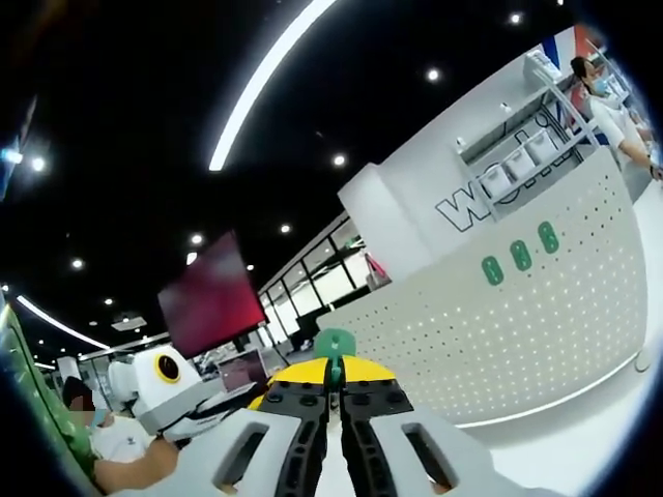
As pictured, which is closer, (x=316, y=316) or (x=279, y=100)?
(x=279, y=100)

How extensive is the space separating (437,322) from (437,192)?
2545 mm

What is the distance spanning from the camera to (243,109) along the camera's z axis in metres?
1.173

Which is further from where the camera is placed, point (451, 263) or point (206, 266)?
point (206, 266)

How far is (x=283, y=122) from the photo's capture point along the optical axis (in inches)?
83.73

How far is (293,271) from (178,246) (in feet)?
9.457

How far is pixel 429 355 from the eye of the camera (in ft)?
1.141

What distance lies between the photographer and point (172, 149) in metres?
1.632

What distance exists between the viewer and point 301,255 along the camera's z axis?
5.059 m

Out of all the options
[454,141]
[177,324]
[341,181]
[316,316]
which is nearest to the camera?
[177,324]

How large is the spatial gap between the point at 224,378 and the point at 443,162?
2955 millimetres

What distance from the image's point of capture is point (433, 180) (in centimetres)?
244.6

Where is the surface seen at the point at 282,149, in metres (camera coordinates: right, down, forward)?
(-0.682, -1.382, 2.544)

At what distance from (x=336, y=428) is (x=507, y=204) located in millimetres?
2618

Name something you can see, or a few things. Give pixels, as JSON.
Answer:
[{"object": "white pegboard", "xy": [539, 331]}]

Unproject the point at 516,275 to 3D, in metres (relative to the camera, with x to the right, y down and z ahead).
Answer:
(0.259, 0.028, 0.233)

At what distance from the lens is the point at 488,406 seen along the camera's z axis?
0.870 ft

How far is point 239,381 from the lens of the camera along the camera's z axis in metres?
0.757
